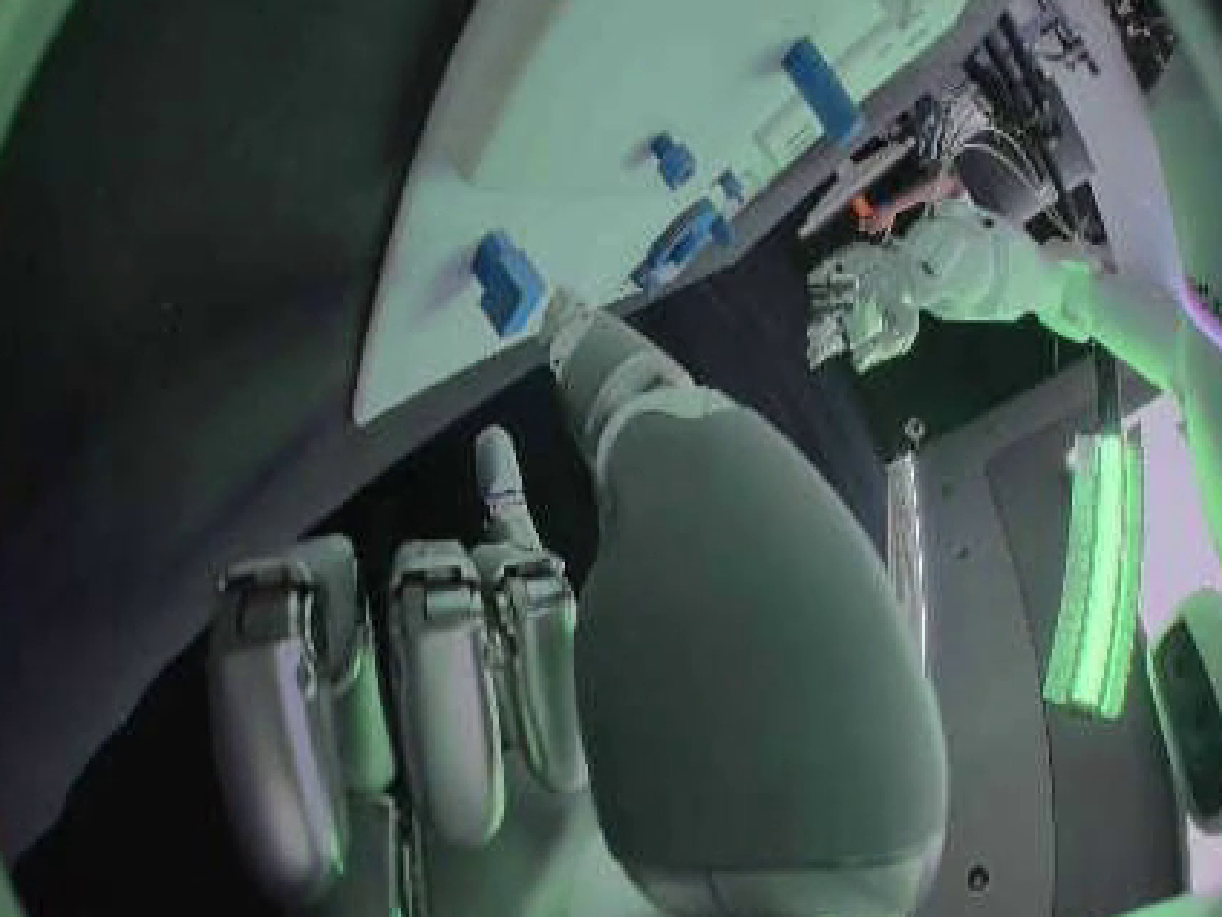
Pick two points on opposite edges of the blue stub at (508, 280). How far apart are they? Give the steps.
Physical span ≈ 2.0 cm
Opposite edges: (482, 294), (534, 268)
Span in the image = √((534 − 482)² + (294 − 268)²) = 58 px
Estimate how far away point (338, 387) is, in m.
0.138
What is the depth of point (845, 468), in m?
1.810
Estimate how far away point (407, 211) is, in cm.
8.7
